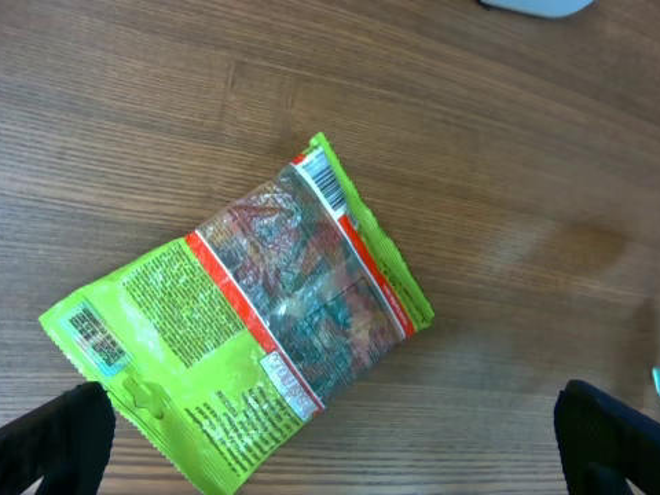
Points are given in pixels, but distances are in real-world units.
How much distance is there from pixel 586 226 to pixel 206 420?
1.017 feet

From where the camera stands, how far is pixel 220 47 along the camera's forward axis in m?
0.255

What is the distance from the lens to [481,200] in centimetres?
31.5

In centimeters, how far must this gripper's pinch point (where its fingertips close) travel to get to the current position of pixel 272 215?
16.1

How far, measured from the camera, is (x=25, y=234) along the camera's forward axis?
0.228m

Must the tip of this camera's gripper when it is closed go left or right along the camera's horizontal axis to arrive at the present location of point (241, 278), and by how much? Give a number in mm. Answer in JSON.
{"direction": "left", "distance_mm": 49}

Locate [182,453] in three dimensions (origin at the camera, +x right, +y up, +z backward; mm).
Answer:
(-80, -112, -242)

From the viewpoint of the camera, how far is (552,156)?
13.14 inches

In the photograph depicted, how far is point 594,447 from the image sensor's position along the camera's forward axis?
0.265ft

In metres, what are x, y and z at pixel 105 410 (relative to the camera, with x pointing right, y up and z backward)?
(-0.048, -0.034, -0.094)

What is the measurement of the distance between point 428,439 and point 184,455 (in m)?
0.163

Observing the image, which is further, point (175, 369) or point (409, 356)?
point (409, 356)

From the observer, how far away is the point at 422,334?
0.304 m

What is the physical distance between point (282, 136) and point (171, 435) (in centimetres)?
18.0

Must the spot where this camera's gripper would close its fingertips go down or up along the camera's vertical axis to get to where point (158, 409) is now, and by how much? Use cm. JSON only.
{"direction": "down", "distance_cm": 5.3}

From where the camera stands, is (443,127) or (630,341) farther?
(630,341)

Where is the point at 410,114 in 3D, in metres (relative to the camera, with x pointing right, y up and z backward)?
(0.053, 0.088, -0.295)

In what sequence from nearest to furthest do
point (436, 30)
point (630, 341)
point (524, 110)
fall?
point (436, 30), point (524, 110), point (630, 341)

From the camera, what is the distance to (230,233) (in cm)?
24.1

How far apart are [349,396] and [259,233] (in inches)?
4.90

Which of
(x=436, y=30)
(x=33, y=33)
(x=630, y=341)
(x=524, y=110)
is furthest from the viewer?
(x=630, y=341)

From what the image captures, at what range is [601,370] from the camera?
359 millimetres

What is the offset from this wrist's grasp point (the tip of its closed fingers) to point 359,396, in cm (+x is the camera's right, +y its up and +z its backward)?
(1.9, -6.3, -19.5)

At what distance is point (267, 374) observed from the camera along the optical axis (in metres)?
0.252

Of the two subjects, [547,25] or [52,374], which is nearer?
[52,374]

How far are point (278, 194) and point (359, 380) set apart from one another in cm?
13.2

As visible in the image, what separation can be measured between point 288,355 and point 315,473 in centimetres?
8.9
